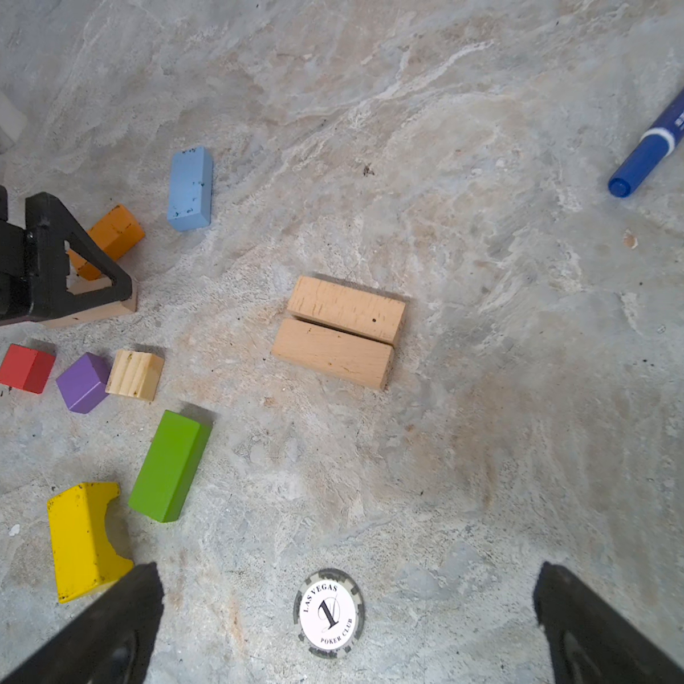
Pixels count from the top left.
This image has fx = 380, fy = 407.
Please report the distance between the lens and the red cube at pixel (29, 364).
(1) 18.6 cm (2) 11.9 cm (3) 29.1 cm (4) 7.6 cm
(3) 29.1 cm

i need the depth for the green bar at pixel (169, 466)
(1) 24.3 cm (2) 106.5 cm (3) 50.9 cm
(1) 24.3 cm

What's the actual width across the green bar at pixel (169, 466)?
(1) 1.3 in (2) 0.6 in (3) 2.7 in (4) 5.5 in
(1) 1.3 in

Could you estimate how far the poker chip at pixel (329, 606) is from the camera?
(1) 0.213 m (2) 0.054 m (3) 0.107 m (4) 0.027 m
(1) 0.213 m

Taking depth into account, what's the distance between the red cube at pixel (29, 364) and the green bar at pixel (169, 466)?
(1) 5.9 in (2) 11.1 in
(1) 5.9 in

